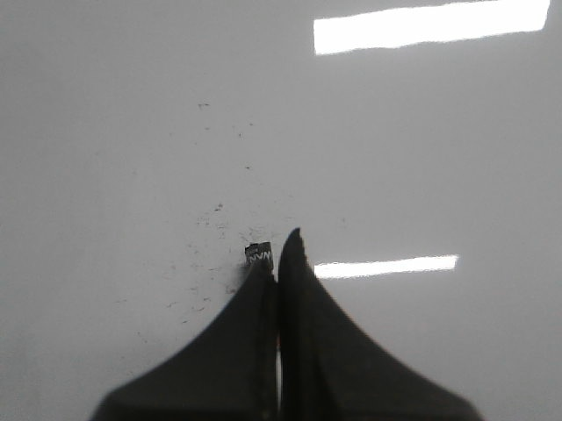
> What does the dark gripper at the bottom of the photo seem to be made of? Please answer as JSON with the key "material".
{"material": "plastic or rubber"}
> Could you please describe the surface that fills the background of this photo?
A plain, pale grey surface with dark specks
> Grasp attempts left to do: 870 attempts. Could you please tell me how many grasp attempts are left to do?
There are 870 grasp attempts left to do.
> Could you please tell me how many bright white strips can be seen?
Two bright strips
> I need to know if the spot located at (133,132) is closer than 0.3 m to the camera. (Y/N)
N
